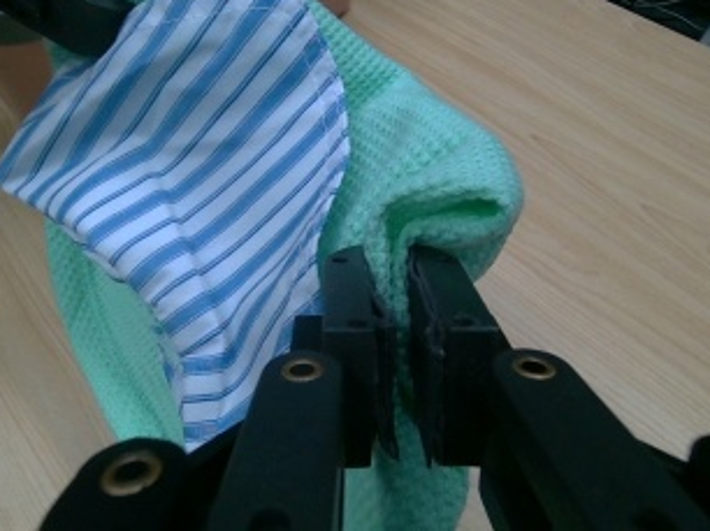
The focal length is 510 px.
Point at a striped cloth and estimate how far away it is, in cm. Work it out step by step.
Pixel: (177, 154)
Edge pixels: (108, 270), (341, 103)
Span in pixels = √((341 − 108)² + (270 − 103)²) = 287 px
Physical span ≈ 6.8 cm
Depth = focal length × physical span / span in pixels = 510 × 6.8 / 287 = 12.1 cm
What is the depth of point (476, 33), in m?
0.378
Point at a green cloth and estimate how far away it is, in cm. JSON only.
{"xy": [432, 193], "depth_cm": 9.6}
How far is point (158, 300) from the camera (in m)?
0.117
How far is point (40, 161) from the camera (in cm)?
12.8
